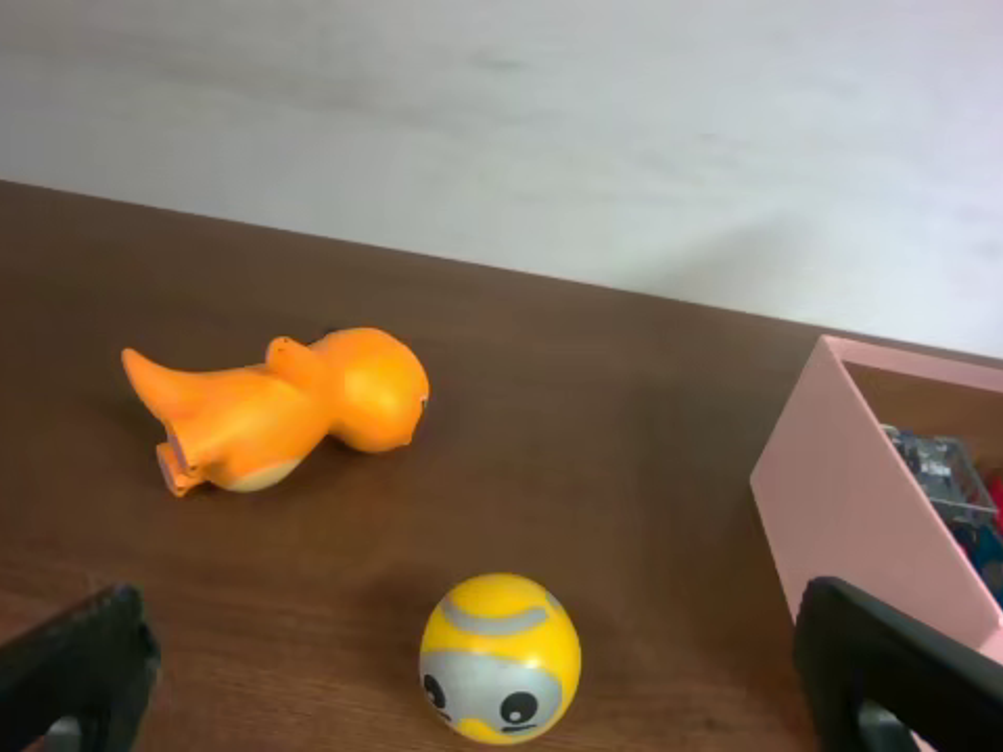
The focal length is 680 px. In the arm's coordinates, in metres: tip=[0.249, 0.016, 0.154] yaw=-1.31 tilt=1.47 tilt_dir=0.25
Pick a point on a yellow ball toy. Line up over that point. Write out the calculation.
Yellow ball toy: at (500, 656)
Spot straight below the gripper: below the image
Gap right in the image ~ 0.026 m
Gap up in the image ~ 0.079 m
Image right, in the arm's axes = (cos(yaw), sin(yaw)) = (cos(-1.31), sin(-1.31)) = (0.258, -0.966)
Image up, in the arm's axes = (-sin(yaw), cos(yaw)) = (0.966, 0.258)
Move = gap right * image right + gap up * image up = 0.026 * (0.258, -0.966) + 0.079 * (0.966, 0.258) = (0.083, -0.005) m
Goal = tip + move = (0.249, 0.016) + (0.083, -0.005) = (0.332, 0.011) m
Length of the move = sqrt(0.083**2 + (-0.005)**2) = 0.083 m
Lined up before the move (within 0.02 m)? 0.083 >= 0.02, so no
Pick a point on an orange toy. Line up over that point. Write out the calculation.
Orange toy: at (249, 416)
Spot straight below the gripper: below the image
Gap right in the image ~ -0.088 m
Gap up in the image ~ 0.187 m
Image right, in the arm's axes = (cos(yaw), sin(yaw)) = (cos(-1.31), sin(-1.31)) = (0.258, -0.966)
Image up, in the arm's axes = (-sin(yaw), cos(yaw)) = (0.966, 0.258)
Move = gap right * image right + gap up * image up = -0.088 * (0.258, -0.966) + 0.187 * (0.966, 0.258) = (0.158, 0.133) m
Goal = tip + move = (0.249, 0.016) + (0.158, 0.133) = (0.407, 0.149) m
Length of the move = sqrt(0.158**2 + 0.133**2) = 0.207 m
Lined up before the move (within 0.02 m)? 0.207 >= 0.02, so no
